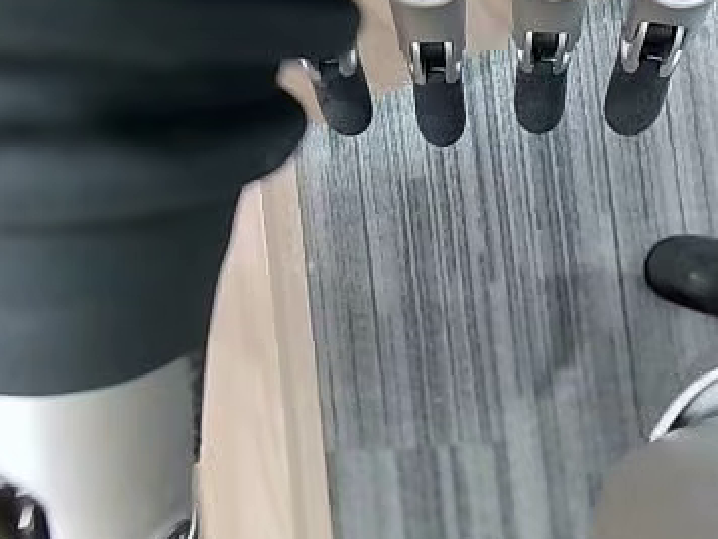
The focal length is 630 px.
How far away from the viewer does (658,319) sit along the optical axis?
568 mm

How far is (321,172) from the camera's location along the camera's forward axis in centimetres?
72.9

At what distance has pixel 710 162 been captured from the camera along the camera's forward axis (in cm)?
55.4

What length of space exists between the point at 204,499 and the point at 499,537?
316 millimetres

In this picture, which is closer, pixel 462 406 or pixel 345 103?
pixel 345 103

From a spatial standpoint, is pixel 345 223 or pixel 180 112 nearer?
pixel 180 112

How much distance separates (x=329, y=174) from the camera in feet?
2.378

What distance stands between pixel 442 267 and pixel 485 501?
9.44 inches

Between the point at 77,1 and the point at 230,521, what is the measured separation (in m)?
0.719

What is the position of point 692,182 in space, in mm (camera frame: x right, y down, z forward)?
(302, -79, 561)

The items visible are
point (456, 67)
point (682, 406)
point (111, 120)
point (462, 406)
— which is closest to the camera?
point (111, 120)

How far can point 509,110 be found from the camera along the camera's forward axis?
25.09 inches

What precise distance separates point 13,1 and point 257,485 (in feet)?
2.267

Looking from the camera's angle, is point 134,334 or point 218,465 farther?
point 218,465

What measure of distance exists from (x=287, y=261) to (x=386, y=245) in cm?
11.0

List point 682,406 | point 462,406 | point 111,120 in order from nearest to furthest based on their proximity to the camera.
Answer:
point 111,120 < point 682,406 < point 462,406

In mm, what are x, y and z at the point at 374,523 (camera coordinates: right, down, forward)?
(16, 271, 683)

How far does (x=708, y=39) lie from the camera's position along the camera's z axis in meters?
0.559

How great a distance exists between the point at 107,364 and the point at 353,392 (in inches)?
25.62

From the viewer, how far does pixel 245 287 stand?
2.295 ft

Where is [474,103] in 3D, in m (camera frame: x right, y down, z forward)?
(0.119, -0.171, 0.653)

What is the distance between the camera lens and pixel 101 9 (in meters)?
0.045

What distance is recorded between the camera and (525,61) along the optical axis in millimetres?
168
